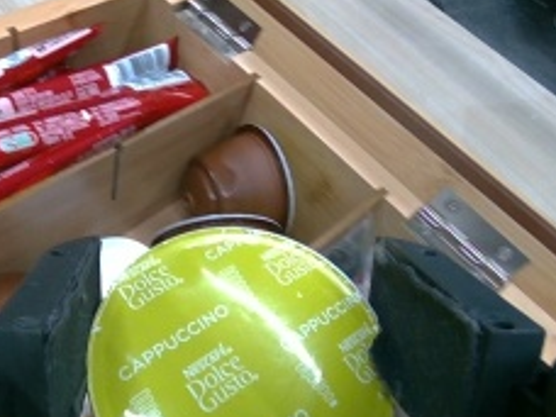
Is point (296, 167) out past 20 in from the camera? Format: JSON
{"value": false}
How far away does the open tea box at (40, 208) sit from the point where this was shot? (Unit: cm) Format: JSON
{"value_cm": 16.8}
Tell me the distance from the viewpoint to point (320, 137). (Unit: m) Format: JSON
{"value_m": 0.213}
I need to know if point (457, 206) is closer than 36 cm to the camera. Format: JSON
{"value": true}
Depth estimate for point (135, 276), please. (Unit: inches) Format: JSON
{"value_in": 3.3}
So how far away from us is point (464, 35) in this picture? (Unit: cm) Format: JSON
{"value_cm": 43.2}
